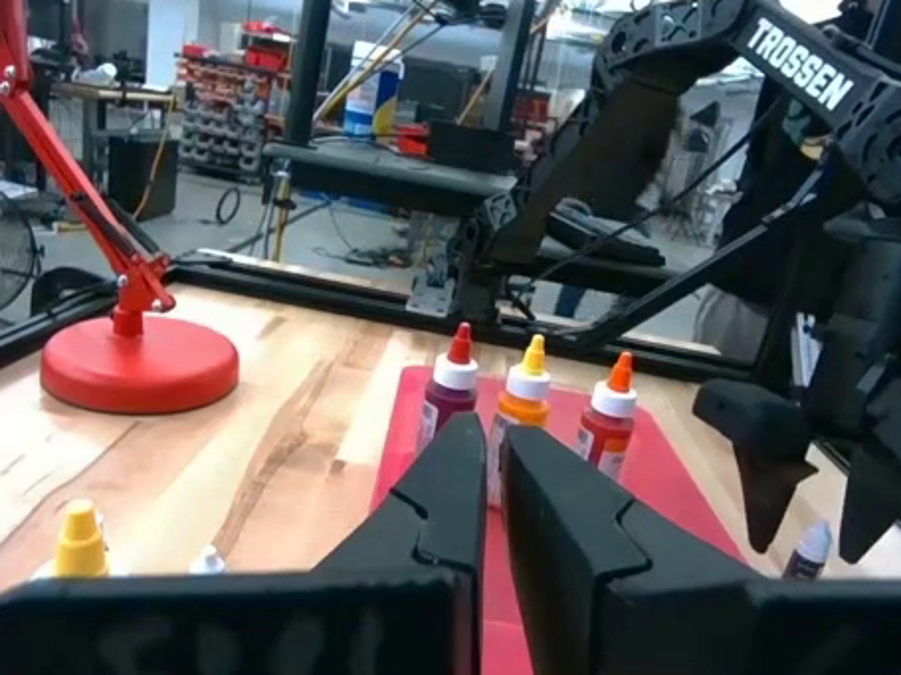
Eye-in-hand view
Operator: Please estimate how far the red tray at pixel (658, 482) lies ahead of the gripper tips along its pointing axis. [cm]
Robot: 32.0 cm.
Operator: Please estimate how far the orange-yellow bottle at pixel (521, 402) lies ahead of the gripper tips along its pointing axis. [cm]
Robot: 27.9 cm.
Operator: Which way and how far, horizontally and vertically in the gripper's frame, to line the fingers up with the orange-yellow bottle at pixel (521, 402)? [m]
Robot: Right: 0.041 m, down: 0.129 m.
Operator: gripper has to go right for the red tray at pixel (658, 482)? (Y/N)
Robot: Y.
